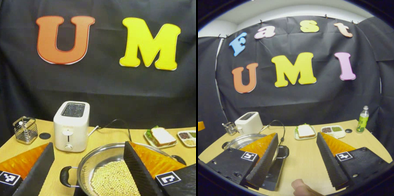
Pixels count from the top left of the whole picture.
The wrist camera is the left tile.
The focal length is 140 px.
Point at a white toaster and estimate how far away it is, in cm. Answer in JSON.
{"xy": [71, 126], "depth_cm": 44.8}
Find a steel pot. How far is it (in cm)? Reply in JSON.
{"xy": [90, 164], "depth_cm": 31.7}
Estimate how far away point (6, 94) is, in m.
0.77
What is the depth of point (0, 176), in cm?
6.0
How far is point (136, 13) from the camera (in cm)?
68.5
